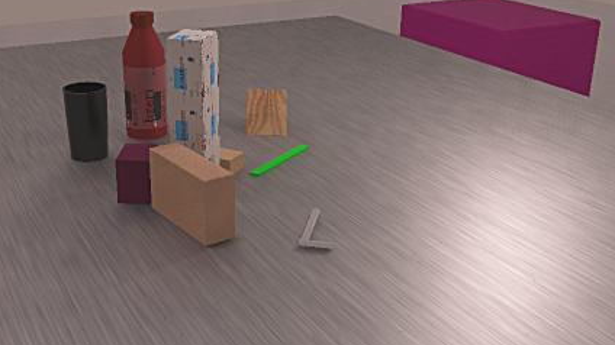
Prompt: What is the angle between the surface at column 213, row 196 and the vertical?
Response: ~0°

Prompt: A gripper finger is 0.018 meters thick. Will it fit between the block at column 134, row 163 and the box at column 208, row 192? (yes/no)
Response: No

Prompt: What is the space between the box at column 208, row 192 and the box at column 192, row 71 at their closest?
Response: ~0.013 meters

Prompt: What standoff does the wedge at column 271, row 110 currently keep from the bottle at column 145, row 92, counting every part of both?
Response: ~0.105 meters

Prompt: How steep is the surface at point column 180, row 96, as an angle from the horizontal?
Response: ~90°

